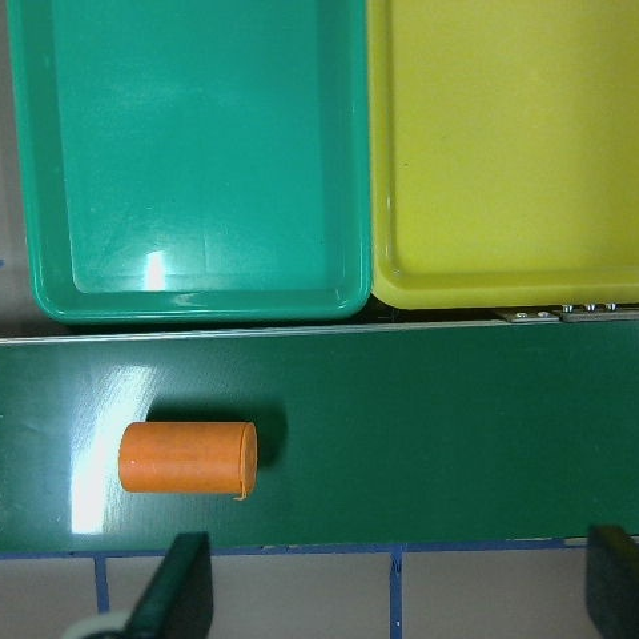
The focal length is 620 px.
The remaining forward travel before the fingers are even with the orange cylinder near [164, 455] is 23.6 cm.
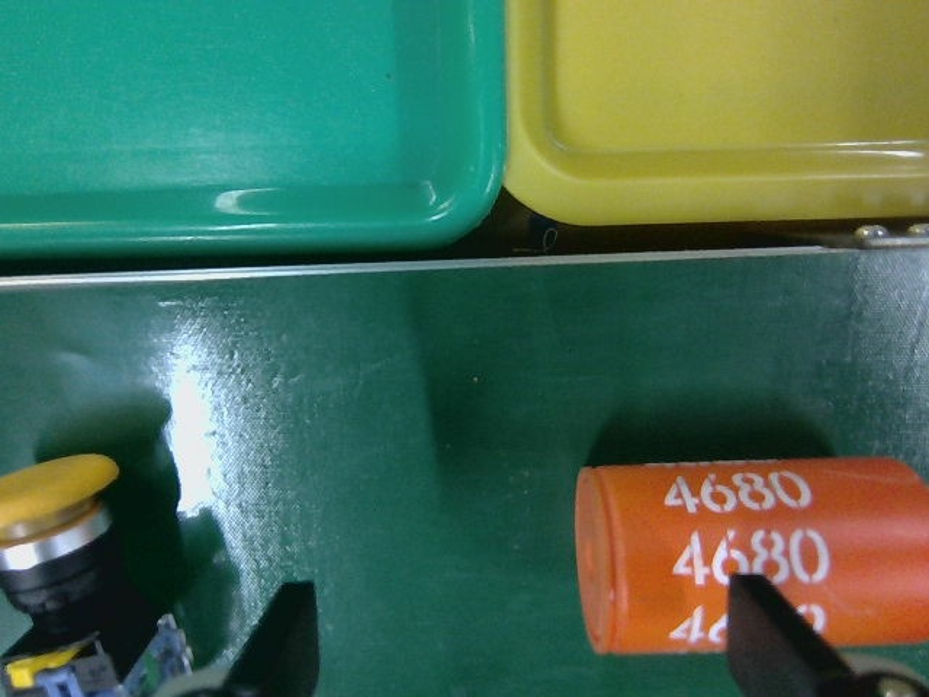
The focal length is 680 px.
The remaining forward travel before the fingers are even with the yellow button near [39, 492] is 1.1 cm.
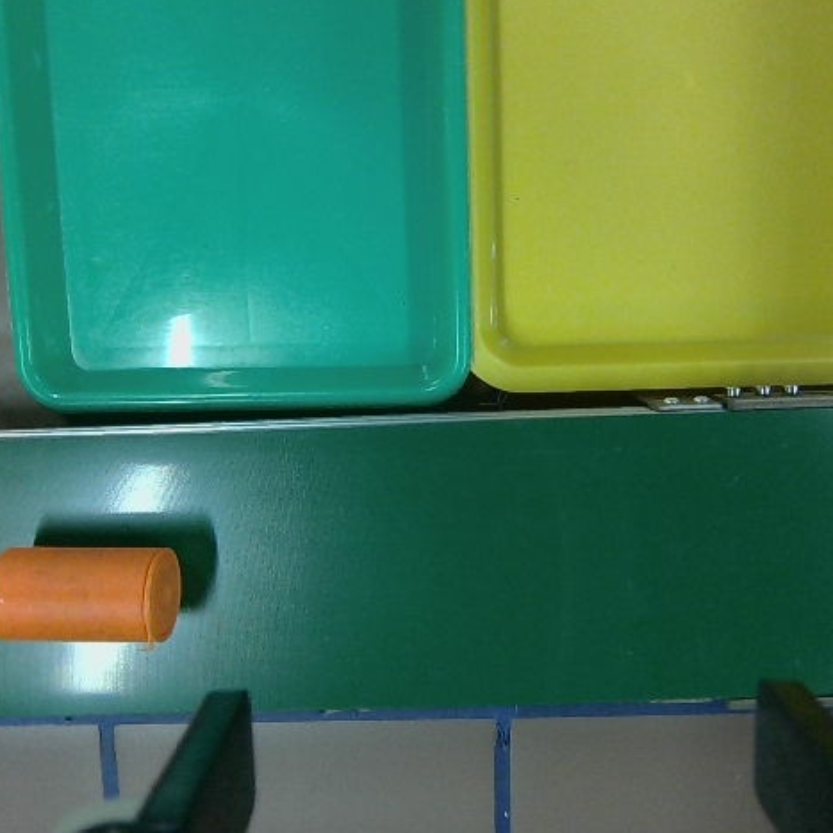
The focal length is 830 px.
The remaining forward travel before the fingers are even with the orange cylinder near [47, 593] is 23.6 cm.
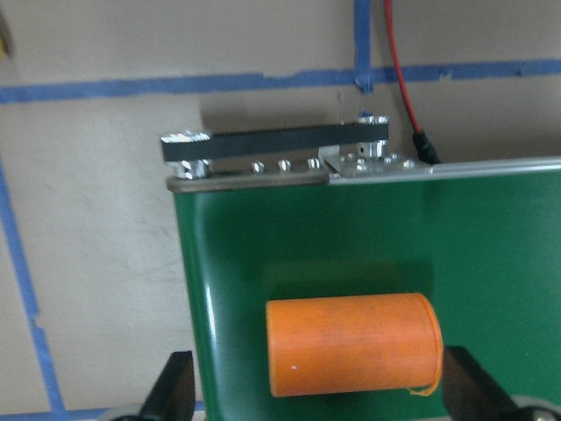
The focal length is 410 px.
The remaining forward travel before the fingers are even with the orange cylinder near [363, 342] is 3.3 cm.
